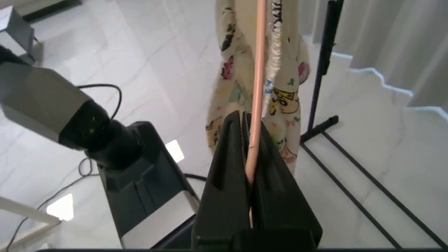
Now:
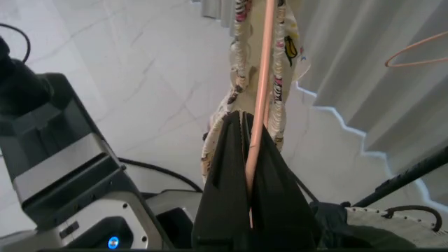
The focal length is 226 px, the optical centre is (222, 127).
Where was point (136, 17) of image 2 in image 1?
[200, 31]
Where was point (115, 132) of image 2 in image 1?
[191, 149]
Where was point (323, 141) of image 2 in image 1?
[429, 151]
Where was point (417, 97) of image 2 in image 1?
out of view
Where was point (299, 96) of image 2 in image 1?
[388, 96]
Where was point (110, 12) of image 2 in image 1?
[177, 30]
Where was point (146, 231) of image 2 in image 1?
out of view
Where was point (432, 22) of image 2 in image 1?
out of view
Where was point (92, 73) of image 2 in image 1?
[166, 92]
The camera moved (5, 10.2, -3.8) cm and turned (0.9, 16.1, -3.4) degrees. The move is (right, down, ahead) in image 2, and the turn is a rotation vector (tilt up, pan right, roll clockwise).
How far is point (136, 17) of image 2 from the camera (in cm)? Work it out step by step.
Same point in image 1: (200, 31)
Lens distortion: small
Without the rotation = (200, 31) rotated by (-0.9, -16.1, 3.4) degrees = (139, 26)
Parallax in y = 26 − 17 = 9 px, too small to triangulate
Depth by eye ≈ 198.7 cm
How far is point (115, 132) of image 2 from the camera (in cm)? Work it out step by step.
Same point in image 1: (191, 149)
Lens distortion: small
Without the rotation = (191, 149) rotated by (-0.9, -16.1, 3.4) degrees = (120, 151)
Parallax in y = 151 − 132 = 19 px
Pixels from centre = 151 − 127 = 24 px
Depth = (focal length × move down − pixels from centre × move ahead) ÷ parallax = (226 × 10.2 − 24 × (-3.8)) ÷ 19 = (2305.2 − (-91.2)) ÷ 19 = 2396.4 ÷ 19 = 126.1 cm
